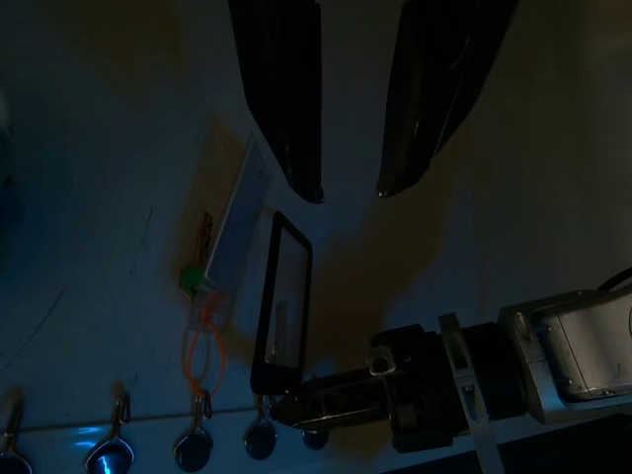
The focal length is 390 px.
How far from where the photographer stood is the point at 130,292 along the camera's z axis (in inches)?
8.64

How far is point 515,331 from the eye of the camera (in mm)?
192

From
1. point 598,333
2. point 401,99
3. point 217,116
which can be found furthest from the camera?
point 217,116

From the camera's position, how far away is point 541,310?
0.191 metres

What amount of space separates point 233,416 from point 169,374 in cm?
4.9

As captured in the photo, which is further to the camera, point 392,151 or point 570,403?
point 570,403

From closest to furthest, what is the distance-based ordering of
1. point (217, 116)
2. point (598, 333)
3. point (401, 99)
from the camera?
point (401, 99), point (598, 333), point (217, 116)

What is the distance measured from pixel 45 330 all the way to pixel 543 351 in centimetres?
24.2

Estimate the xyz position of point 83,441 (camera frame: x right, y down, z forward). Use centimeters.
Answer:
(-11.6, 9.9, 19.4)

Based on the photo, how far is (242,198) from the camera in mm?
236

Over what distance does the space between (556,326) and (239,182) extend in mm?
180

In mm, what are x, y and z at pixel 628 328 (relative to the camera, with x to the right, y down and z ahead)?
(134, 36, 167)

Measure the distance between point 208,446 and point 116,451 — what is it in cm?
5.0

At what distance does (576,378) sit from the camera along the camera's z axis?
0.569 ft

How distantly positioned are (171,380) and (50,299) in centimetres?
7.7

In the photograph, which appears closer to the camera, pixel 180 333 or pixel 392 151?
pixel 392 151

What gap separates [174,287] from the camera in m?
0.234

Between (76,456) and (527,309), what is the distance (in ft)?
0.774

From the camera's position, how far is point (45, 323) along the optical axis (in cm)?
19.4

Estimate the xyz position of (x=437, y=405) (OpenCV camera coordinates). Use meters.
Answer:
(0.060, 0.080, 0.193)

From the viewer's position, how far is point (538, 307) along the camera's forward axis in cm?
19.4

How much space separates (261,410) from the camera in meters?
0.251

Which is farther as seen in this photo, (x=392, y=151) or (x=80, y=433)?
(x=80, y=433)
